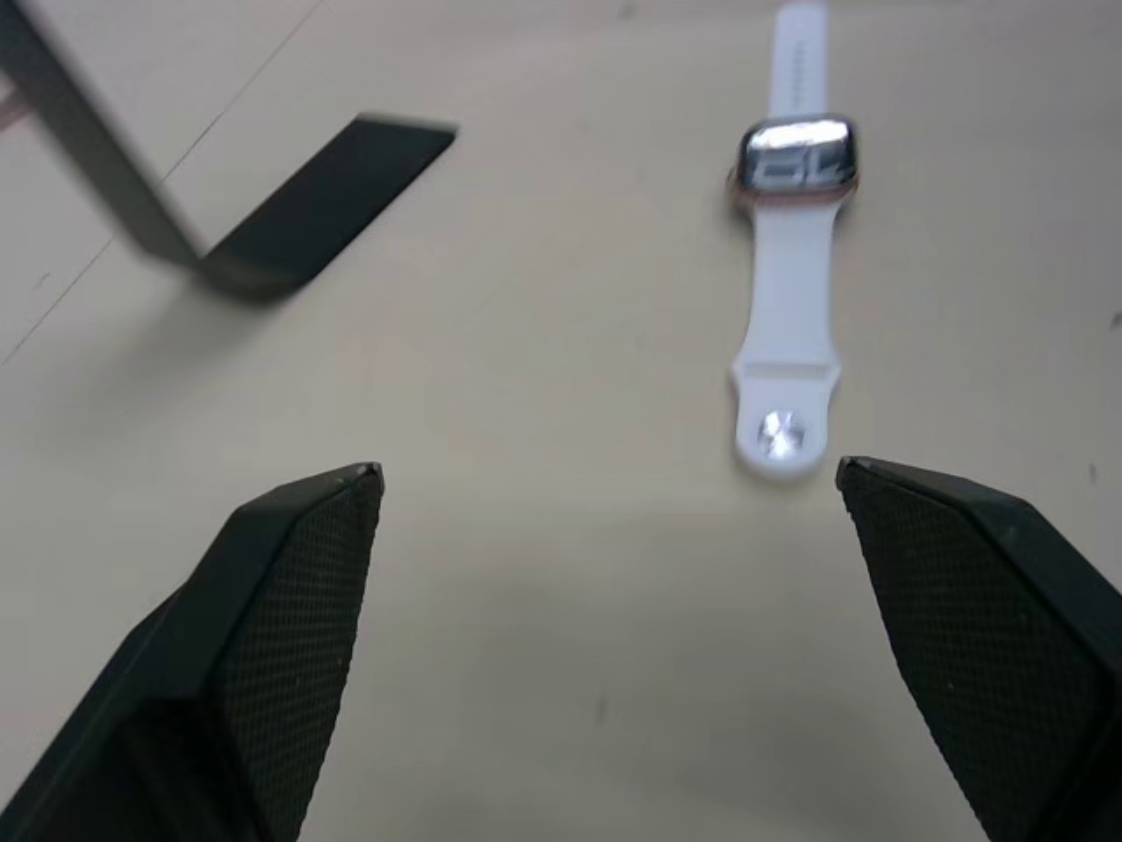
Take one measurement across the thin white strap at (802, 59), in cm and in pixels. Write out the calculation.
Real size ~ 1.9 cm
Endpoints: (774, 59), (826, 59)
Apparent size = 826 - 774 = 52 px
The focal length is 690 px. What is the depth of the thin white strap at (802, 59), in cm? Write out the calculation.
Distance = focal length * real size / apparent size = 690 * 1.9 / 52 = 25.2 cm
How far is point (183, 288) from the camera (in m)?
0.26
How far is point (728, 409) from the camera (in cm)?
16.8
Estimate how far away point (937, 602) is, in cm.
7.7
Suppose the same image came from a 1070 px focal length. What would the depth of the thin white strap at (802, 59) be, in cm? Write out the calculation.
Distance = focal length * real size / apparent size = 1070 * 1.9 / 52 = 39.1 cm
